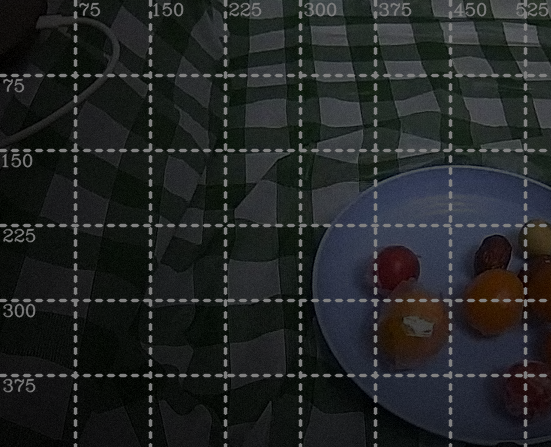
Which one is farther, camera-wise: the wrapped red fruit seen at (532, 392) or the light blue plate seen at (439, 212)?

The light blue plate.

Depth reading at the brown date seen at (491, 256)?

Approx. 0.366 meters.

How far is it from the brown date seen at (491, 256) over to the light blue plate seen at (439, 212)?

Approx. 0.052 meters.

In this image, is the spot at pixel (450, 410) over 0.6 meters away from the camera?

No.

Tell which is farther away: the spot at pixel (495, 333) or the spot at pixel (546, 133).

The spot at pixel (546, 133).

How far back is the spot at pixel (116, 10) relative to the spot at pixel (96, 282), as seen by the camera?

Approx. 0.142 meters.

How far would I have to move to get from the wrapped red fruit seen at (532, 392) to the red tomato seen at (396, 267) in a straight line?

Approx. 0.106 meters.

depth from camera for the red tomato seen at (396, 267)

Approx. 0.355 meters.

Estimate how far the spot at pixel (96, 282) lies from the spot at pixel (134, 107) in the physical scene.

Approx. 0.141 meters.

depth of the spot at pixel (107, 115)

Approx. 0.360 meters.

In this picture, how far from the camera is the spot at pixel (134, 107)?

Approx. 0.378 meters.

